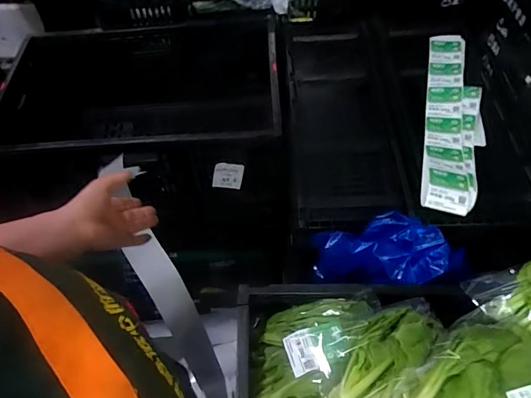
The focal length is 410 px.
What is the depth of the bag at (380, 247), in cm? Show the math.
Edge pixels: (315, 249), (463, 250)
Real size ≈ 21.7 cm
Size in the image = √((463 − 315)² + (250 − 249)²) = 148 px
Depth = focal length × real size ÷ size in the image = 410 × 21.7 ÷ 148 = 60.1 cm
